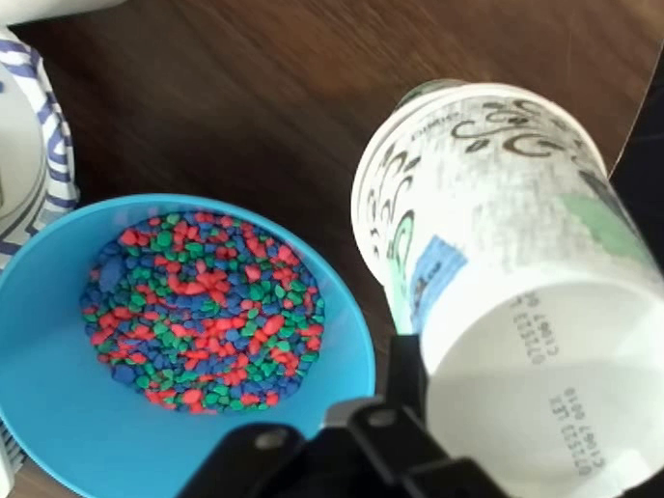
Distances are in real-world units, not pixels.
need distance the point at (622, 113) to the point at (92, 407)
12.1 in
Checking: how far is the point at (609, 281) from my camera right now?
5.3 in
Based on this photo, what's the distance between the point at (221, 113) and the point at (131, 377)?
5.9 in
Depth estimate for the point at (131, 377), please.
15.4 in
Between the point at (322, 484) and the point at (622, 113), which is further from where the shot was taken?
the point at (622, 113)
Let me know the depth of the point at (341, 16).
13.2 in
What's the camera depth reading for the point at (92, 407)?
14.9 in
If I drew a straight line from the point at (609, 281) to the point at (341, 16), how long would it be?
9.3 in
